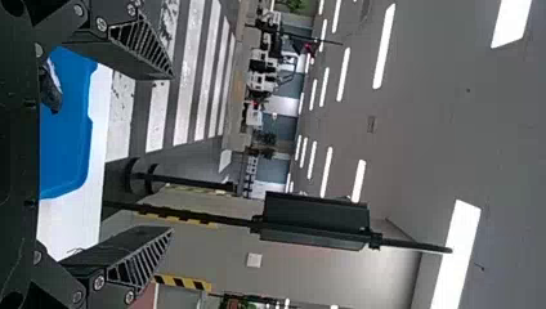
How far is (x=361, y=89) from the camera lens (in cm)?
533.6

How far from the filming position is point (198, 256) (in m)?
2.560

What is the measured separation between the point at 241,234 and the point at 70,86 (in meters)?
2.257

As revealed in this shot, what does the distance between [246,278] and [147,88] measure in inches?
77.18

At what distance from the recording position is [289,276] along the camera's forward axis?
102.16 inches

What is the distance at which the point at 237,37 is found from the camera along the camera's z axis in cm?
655.0

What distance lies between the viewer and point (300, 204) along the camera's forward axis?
186.3 cm

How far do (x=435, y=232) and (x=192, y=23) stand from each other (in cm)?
342.3

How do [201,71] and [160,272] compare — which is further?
[201,71]

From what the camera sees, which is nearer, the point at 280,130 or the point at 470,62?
the point at 470,62

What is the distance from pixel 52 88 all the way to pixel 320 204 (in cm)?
166.3

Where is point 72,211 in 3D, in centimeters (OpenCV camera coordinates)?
(-41.5, 12.1, 57.1)

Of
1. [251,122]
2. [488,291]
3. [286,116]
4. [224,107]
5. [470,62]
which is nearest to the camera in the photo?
[488,291]

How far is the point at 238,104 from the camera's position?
7.555 meters

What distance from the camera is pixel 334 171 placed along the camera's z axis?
6.179 m

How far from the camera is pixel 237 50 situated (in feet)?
23.058

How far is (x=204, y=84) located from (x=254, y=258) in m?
2.848

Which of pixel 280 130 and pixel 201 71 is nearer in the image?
pixel 201 71

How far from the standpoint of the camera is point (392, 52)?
4188 millimetres

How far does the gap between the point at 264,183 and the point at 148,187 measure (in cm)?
824.5

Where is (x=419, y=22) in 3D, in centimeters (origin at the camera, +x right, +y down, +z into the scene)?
(185.2, -166.8, 350.9)

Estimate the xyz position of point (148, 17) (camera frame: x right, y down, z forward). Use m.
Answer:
(-0.961, -1.052, 2.133)

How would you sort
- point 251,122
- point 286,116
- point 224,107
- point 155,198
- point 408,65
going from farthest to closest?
point 286,116
point 251,122
point 224,107
point 408,65
point 155,198
